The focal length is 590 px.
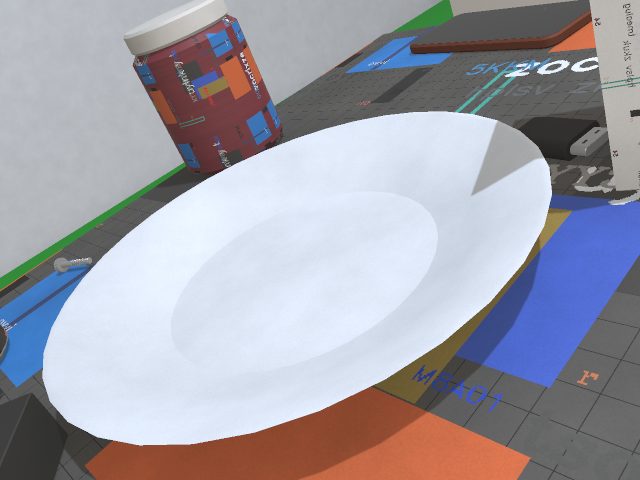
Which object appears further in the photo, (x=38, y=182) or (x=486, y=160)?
(x=38, y=182)

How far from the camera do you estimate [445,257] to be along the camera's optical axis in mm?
231

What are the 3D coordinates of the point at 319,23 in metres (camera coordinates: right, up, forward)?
(-0.003, 1.184, 3.210)

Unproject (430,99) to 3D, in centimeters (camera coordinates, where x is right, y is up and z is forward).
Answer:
(7.5, 9.6, 40.1)

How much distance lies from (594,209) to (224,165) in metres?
0.261

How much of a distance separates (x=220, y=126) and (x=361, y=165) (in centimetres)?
12.8

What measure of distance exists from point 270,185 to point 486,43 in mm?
212

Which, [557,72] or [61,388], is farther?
[557,72]

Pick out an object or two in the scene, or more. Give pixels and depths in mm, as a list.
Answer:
- plug (565,136): 268 mm
- phone (506,29): 441 mm

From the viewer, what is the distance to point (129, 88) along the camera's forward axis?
2.653m

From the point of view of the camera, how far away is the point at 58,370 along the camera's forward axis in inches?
9.24

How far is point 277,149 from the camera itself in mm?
356

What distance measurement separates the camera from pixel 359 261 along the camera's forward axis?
0.256 metres

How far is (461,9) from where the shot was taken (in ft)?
2.251

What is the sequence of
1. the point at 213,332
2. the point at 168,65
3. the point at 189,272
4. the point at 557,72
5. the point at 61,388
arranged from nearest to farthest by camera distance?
1. the point at 61,388
2. the point at 213,332
3. the point at 189,272
4. the point at 557,72
5. the point at 168,65

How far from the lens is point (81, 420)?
198 mm

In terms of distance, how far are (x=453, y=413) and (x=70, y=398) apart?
13.7cm

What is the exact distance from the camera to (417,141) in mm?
308
